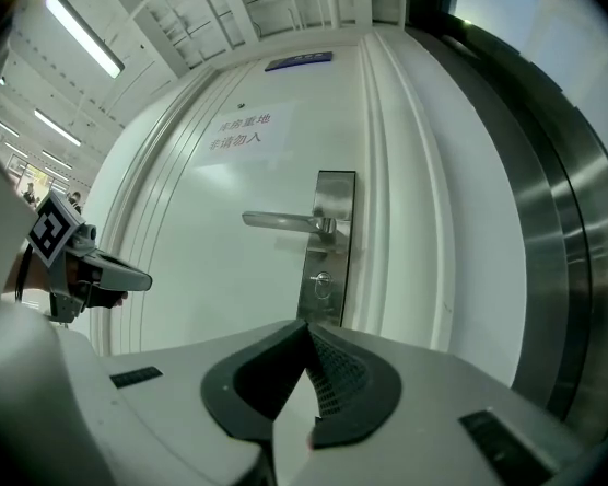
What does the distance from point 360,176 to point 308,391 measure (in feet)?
1.228

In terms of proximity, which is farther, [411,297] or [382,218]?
[382,218]

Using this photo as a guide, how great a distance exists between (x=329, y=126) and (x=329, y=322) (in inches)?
15.96

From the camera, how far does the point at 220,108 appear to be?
49.3 centimetres

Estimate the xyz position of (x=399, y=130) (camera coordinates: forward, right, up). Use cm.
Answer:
(23.8, 17.3, 20.6)

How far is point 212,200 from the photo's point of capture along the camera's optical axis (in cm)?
35.4

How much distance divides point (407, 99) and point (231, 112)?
54.2 cm

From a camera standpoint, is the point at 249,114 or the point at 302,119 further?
the point at 249,114

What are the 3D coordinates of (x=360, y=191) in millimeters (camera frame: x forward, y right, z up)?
(272, 99, 92)

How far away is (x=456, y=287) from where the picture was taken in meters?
0.164

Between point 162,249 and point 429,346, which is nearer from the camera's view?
point 429,346

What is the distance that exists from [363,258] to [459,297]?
0.483ft

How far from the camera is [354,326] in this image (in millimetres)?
204

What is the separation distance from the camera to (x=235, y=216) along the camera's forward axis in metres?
0.325

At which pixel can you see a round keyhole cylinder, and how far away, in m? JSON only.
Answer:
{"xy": [319, 284], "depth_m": 0.245}

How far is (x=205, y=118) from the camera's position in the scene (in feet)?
1.639

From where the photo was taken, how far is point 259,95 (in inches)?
17.83

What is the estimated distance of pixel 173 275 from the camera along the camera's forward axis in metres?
0.329
